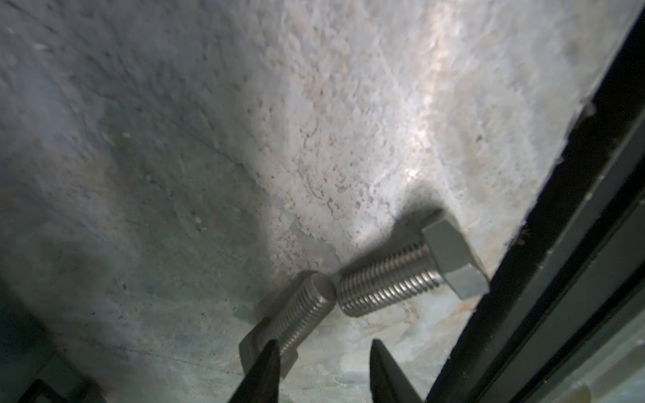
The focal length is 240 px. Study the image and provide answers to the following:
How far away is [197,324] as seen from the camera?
0.120m

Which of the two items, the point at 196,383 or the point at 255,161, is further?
the point at 196,383

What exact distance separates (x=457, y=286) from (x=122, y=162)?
4.33 inches

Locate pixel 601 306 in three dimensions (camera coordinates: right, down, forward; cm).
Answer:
(12.7, 4.5, 10.8)

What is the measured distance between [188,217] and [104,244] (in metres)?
0.039

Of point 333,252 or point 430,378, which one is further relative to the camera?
point 430,378

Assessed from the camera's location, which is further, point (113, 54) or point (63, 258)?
point (63, 258)

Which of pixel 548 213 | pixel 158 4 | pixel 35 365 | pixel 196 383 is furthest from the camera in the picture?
pixel 196 383

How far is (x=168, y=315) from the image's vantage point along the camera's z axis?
4.61 inches

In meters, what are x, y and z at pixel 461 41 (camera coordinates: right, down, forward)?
(0.034, -0.037, 0.062)

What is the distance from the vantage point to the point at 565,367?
0.131 metres

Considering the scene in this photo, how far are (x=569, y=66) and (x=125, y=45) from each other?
11.4 centimetres

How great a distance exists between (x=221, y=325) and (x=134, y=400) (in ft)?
0.380

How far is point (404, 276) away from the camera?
0.081 metres

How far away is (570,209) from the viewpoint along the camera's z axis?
0.082m

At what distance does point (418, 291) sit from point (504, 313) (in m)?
0.063

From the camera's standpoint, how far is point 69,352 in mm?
135

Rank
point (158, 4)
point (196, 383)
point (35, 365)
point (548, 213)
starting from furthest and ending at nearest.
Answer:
1. point (196, 383)
2. point (35, 365)
3. point (548, 213)
4. point (158, 4)

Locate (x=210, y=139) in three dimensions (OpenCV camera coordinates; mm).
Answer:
(-34, -17, 75)

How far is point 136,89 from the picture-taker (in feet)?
0.225

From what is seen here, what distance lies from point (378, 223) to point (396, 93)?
0.041 metres

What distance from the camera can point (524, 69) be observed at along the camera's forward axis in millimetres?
65

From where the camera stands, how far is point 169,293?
0.109 metres
